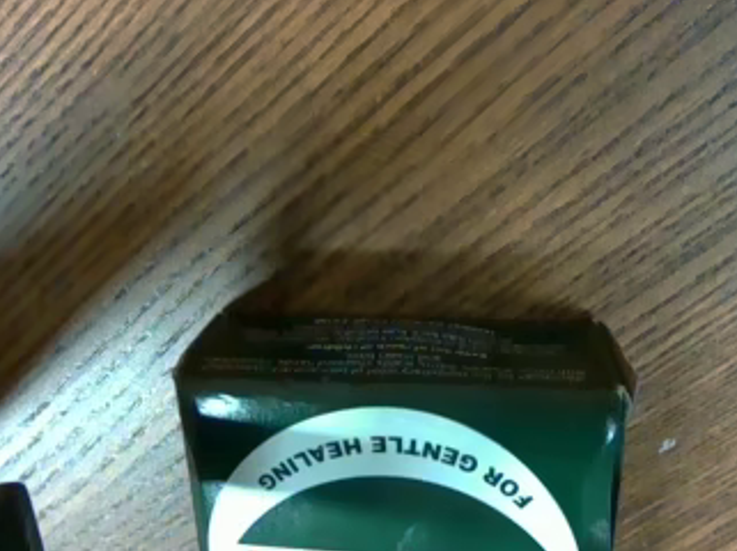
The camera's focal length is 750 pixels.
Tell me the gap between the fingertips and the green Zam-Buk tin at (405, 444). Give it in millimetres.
12 millimetres
